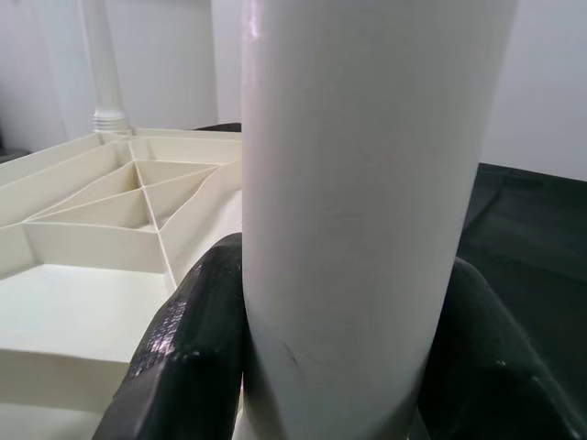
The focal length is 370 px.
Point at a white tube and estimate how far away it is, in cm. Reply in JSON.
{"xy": [358, 174], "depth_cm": 5.1}
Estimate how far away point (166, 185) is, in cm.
34.4
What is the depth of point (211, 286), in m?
0.06
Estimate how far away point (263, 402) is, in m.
0.07
